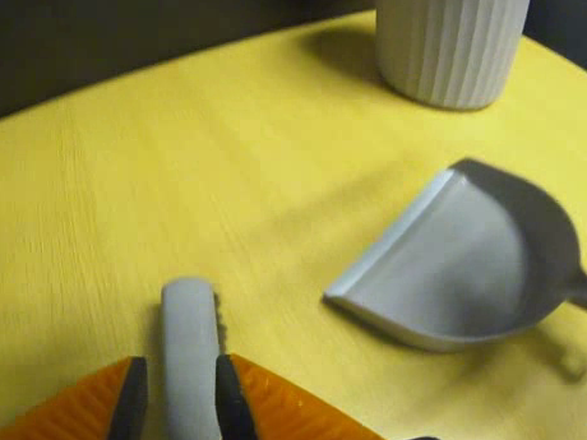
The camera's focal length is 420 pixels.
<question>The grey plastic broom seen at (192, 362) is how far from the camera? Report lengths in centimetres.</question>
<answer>Close to 22.8 centimetres.</answer>
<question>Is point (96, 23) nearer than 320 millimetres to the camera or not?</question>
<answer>Nope.</answer>
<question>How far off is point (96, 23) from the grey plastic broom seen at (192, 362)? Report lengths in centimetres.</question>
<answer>Somewhere around 45.3 centimetres.</answer>
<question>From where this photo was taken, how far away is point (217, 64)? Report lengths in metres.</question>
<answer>It's about 0.541 metres away.</answer>
